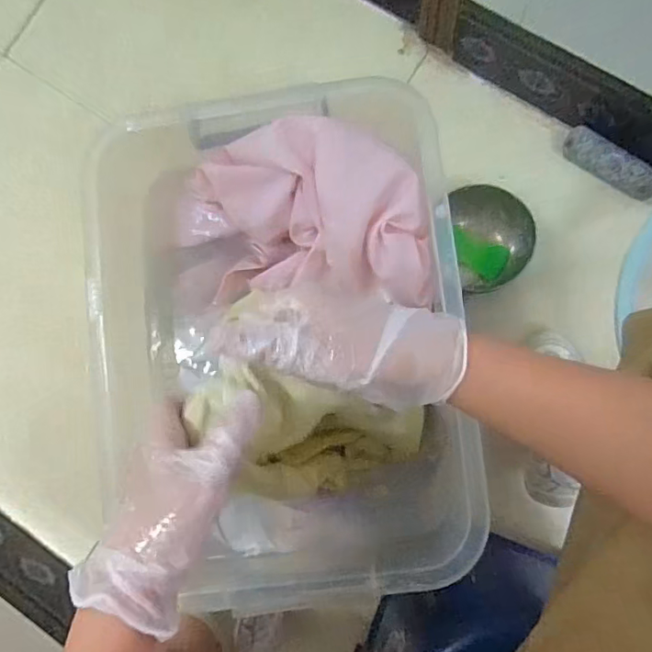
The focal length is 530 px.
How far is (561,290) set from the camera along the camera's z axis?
0.752 m

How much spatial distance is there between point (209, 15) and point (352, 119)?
18.01 inches

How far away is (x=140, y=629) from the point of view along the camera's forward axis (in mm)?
259

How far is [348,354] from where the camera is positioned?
11.41 inches

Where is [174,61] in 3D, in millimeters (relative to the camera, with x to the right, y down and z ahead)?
(-237, -415, 860)

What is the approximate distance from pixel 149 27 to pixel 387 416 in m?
0.740

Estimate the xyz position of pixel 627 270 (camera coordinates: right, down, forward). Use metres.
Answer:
(0.369, -0.067, 0.629)

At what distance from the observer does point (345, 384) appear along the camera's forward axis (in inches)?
11.52

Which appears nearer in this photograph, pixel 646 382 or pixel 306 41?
pixel 646 382

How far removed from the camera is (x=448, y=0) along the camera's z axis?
71.7cm

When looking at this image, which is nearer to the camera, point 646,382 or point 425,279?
point 646,382

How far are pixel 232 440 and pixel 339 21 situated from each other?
764mm

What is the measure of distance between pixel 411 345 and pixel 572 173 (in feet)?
1.995

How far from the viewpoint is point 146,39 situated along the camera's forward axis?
84.7 centimetres

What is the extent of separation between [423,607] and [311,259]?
399 millimetres

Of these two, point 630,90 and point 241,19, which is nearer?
point 630,90

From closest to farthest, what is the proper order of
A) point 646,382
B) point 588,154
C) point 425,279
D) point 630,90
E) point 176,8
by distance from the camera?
point 646,382
point 425,279
point 630,90
point 588,154
point 176,8

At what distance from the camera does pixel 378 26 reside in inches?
32.64

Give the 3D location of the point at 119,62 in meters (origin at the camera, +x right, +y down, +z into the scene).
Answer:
(-0.318, -0.407, 0.852)

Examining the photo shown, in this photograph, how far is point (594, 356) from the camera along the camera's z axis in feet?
2.284

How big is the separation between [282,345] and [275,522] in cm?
32.7

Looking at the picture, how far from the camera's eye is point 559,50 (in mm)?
666

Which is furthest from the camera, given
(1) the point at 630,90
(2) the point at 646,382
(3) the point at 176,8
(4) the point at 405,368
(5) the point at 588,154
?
(3) the point at 176,8
